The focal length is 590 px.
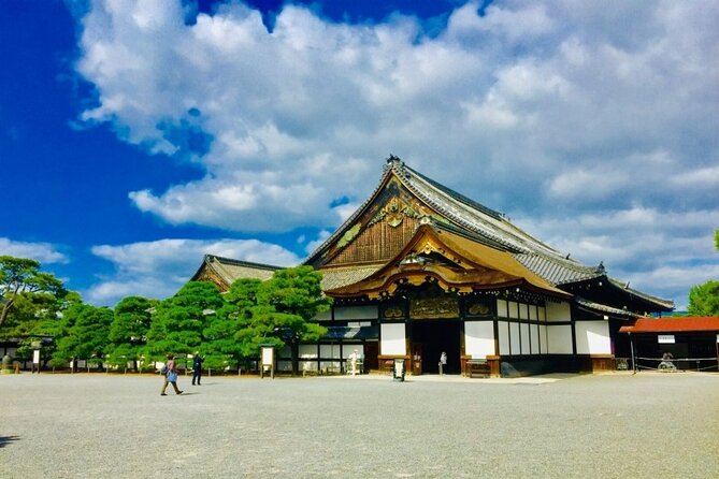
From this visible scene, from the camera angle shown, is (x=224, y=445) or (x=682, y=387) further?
(x=682, y=387)

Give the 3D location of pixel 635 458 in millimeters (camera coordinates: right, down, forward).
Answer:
(4002, 3169, 8562)

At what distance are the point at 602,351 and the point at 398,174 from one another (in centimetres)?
1567

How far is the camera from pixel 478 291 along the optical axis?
89.7ft

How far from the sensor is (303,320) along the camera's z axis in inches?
1188

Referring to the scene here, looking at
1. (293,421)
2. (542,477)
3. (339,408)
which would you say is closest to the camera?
(542,477)

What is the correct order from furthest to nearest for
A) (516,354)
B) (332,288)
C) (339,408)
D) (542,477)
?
(332,288), (516,354), (339,408), (542,477)

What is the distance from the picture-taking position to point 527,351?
30.3 m

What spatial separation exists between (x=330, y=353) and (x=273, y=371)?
17.5ft

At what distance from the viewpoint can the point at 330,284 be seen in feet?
121

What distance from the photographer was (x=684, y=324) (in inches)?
1237

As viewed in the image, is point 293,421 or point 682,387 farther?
point 682,387

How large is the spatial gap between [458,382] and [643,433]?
14.5 meters

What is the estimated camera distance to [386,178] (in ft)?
124

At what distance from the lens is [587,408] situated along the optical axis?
14617 mm

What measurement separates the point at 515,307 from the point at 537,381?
5.46 m

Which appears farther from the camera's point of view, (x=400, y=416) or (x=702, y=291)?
(x=702, y=291)

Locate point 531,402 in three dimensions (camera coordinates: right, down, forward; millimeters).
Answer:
(4783, 4528, 16438)

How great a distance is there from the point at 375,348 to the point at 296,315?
5350 millimetres

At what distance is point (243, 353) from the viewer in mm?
30594

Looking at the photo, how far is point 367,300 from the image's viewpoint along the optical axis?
32.9 m

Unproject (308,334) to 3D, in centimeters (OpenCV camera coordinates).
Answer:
(-256, 482, 2997)

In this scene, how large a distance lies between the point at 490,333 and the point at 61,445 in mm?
20988
